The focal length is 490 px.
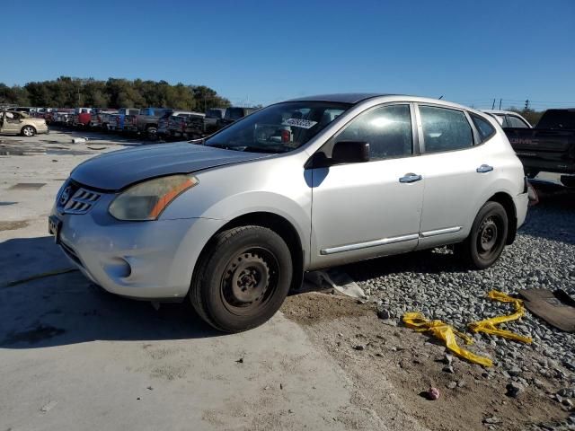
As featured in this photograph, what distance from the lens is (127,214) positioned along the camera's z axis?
3.05 m

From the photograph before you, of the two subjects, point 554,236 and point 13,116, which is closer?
point 554,236

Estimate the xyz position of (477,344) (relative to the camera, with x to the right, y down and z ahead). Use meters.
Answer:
(1.38, 0.94, 3.53)

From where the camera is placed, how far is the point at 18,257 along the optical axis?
472 cm

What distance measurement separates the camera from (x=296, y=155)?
358 centimetres

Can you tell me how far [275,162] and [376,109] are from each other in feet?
3.94

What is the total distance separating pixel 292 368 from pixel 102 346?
1.25 meters

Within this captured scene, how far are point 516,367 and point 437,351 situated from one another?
0.51 meters

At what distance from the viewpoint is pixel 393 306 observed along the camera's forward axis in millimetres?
4133

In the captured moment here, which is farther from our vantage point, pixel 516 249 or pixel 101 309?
pixel 516 249

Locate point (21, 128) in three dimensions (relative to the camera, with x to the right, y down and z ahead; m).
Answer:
(-13.96, -4.54, 25.47)

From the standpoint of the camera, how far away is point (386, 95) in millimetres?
4320

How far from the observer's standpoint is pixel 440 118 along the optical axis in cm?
464

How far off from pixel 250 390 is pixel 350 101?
99.7 inches

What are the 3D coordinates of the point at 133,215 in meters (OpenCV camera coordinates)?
(-0.97, 0.00, 3.05)

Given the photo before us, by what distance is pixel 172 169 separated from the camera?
127 inches

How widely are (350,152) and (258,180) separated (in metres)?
0.74

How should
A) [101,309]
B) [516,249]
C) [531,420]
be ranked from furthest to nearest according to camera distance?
[516,249], [101,309], [531,420]

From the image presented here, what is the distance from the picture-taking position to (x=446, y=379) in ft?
9.96

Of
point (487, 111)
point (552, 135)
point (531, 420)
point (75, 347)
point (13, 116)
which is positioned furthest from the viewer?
point (13, 116)

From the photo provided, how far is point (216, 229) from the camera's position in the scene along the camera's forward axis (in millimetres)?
3137

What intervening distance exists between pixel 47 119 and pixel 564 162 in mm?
44893

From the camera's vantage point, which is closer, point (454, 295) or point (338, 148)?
point (338, 148)
